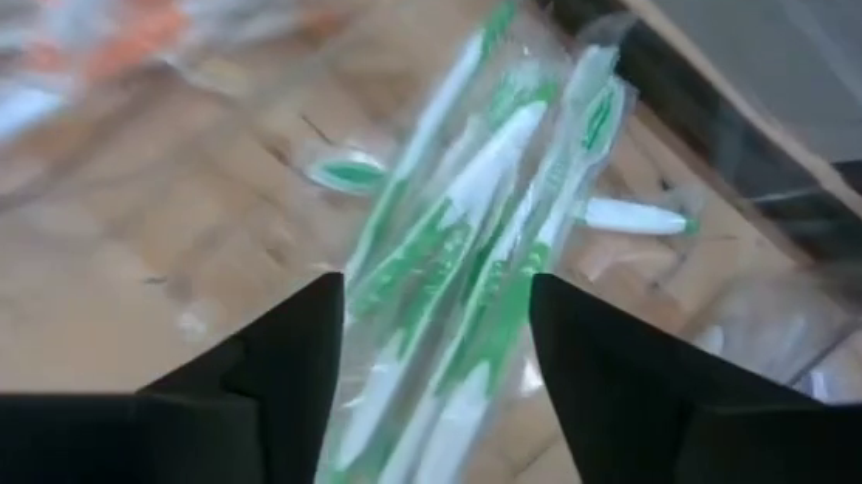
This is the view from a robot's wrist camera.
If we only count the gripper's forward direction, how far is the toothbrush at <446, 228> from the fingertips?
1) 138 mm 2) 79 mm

2) 79 mm

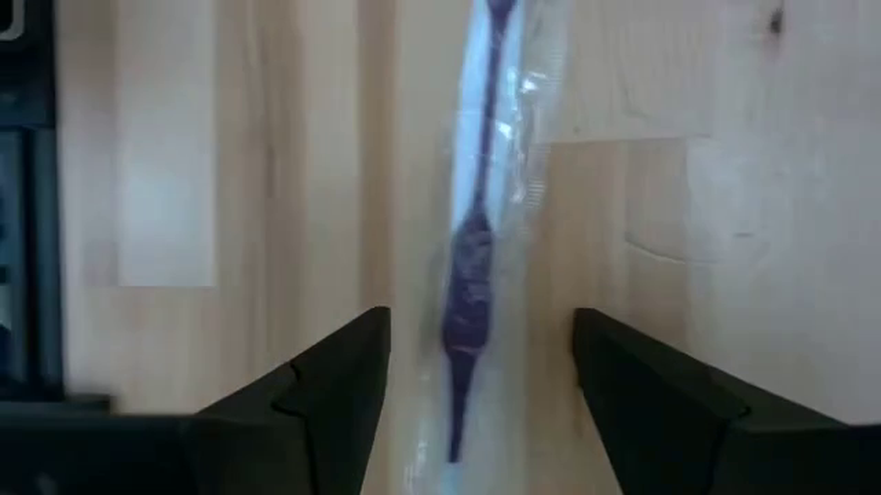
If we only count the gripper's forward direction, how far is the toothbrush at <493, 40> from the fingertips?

13 mm

